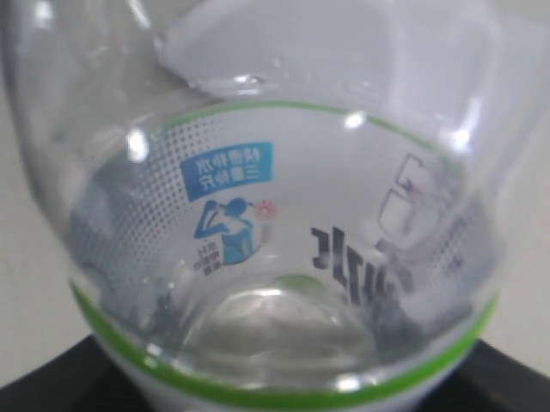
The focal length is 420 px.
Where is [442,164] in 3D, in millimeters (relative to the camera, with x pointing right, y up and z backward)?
(102, 14, -259)

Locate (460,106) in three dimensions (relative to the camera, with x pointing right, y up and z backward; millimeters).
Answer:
(124, 54, -283)

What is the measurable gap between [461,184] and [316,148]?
8.8 cm

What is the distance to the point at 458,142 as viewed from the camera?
0.27m

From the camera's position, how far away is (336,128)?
0.27 metres

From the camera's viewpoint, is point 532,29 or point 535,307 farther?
point 532,29

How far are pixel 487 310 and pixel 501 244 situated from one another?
4.0 centimetres

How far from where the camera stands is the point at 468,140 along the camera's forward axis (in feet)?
0.89

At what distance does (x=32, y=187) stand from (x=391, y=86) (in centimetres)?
23.8

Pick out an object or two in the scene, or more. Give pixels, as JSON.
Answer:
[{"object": "bottle", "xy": [276, 215]}]

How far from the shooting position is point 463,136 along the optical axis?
10.68 inches

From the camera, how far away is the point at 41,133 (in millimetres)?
277

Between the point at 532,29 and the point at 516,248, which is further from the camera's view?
the point at 532,29

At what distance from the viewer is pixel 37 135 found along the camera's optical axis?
0.28 metres

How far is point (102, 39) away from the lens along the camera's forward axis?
30.9 centimetres

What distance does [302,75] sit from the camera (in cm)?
30.0

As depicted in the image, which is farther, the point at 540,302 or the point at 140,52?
the point at 140,52

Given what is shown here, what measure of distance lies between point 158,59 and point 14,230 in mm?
147
